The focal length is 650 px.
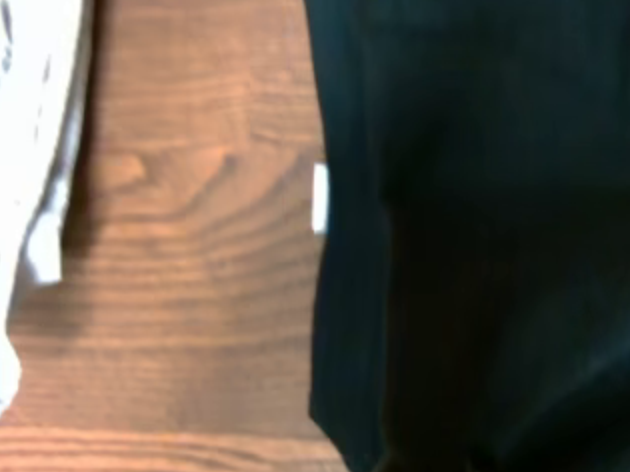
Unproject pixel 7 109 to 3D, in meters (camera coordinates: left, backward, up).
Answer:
(0.102, -0.245, 0.043)

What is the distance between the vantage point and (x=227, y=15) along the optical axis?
25.9cm

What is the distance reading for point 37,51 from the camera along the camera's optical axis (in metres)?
0.245

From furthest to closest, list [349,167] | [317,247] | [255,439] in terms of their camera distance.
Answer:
[255,439] > [317,247] > [349,167]

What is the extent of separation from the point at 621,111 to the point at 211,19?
157 mm

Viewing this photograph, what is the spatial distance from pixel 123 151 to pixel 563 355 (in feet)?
0.629

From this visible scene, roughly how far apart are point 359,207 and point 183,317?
0.100m

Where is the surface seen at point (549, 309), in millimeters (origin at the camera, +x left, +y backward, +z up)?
(-77, -204, -24)

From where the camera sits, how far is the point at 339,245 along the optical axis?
251 millimetres

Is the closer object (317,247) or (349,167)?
(349,167)

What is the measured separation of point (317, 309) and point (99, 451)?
13.2cm

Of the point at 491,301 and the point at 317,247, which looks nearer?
the point at 491,301

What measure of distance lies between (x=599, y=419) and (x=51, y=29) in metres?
0.232

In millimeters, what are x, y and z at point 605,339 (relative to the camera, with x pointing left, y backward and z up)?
(-94, -197, -34)

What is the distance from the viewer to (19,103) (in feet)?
0.805

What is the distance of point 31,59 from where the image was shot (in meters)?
0.245

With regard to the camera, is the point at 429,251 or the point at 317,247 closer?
the point at 429,251

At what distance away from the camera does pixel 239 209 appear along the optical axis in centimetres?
27.3

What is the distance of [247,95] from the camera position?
26.3 cm

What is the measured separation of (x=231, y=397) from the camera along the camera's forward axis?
29.3 centimetres

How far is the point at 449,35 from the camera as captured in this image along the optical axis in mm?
223

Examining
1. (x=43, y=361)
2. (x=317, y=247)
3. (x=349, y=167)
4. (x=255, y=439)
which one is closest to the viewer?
(x=349, y=167)

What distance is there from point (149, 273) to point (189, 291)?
1.9 cm
